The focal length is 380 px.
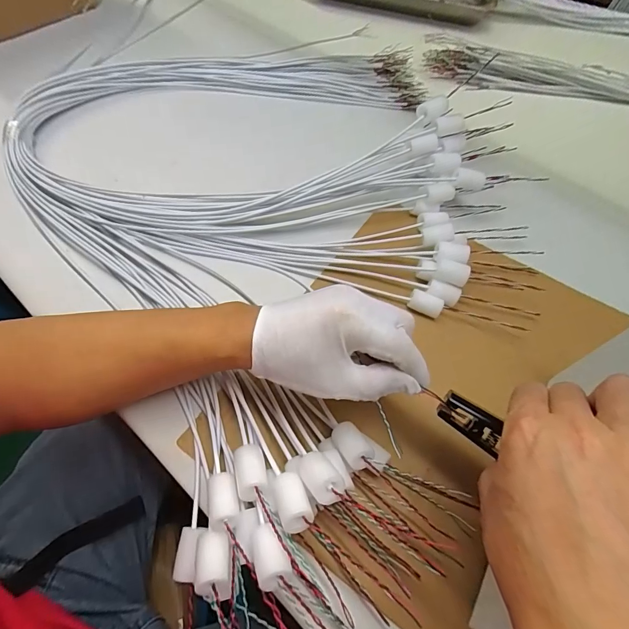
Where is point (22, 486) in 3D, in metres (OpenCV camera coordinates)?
(-0.333, 0.196, 0.439)

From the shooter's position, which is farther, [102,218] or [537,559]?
[102,218]

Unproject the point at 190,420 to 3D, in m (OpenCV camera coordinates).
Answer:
(-0.110, 0.094, 0.341)

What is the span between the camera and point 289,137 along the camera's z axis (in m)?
0.650

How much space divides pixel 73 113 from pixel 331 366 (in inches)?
22.03

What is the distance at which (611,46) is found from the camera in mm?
783

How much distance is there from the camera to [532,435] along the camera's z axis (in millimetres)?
196

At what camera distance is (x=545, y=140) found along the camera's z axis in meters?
0.702

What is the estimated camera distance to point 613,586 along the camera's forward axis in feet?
0.484

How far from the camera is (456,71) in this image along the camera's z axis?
0.668 meters

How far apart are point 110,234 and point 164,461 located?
25.4cm

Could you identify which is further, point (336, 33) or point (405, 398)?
point (336, 33)

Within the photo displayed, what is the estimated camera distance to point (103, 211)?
0.434 meters

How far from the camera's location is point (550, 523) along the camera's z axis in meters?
0.168

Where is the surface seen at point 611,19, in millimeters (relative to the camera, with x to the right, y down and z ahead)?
(615, -610, 797)

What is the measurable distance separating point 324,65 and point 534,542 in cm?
69.6

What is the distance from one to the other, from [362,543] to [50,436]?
0.398 metres

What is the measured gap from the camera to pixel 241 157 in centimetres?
65.7

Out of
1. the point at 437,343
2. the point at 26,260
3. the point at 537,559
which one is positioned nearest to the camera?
the point at 537,559

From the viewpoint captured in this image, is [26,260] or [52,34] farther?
[52,34]

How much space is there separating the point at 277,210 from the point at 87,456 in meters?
0.370

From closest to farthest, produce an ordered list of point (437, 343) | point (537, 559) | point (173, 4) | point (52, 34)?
point (537, 559) → point (437, 343) → point (52, 34) → point (173, 4)

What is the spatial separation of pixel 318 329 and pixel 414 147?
1.043 feet
